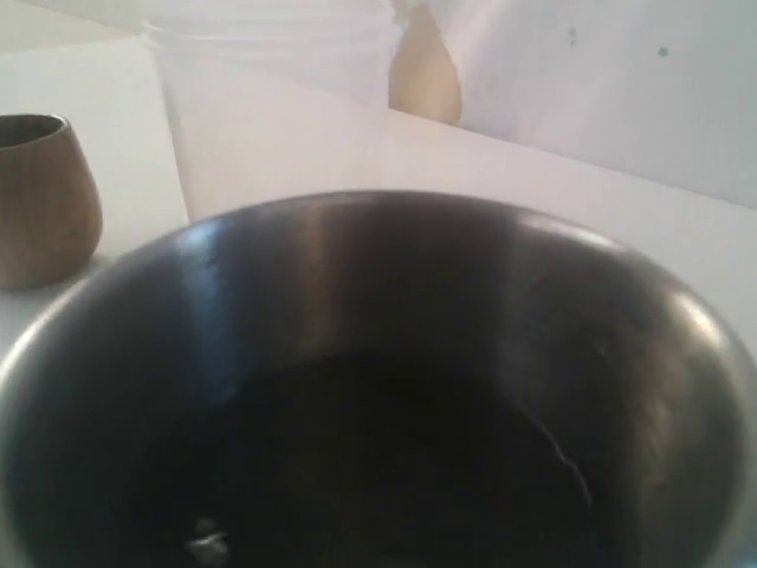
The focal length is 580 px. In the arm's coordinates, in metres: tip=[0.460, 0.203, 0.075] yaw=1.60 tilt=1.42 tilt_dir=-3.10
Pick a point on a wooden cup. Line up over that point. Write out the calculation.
Wooden cup: pixel (51, 215)
Spot straight below the gripper: below the picture
Offset right in the picture ≈ -0.162 m
Offset up in the picture ≈ 0.176 m
Picture right, in the arm's axes = (cos(yaw), sin(yaw)) = (cos(1.60), sin(1.60)) = (-0.029, 1.000)
Picture up, in the arm's axes = (-sin(yaw), cos(yaw)) = (-1.000, -0.029)
Move = offset right × picture right + offset up × picture up = -0.162 × (-0.029, 1.000) + 0.176 × (-1.000, -0.029) = (-0.171, -0.167) m
Target = tip + move = (0.460, 0.203) + (-0.171, -0.167) = (0.289, 0.036) m
Length of the move = √((-0.171)² + (-0.167)²) = 0.239 m
Already lined up (within 0.02 m)? 0.239 ≥ 0.02, so no
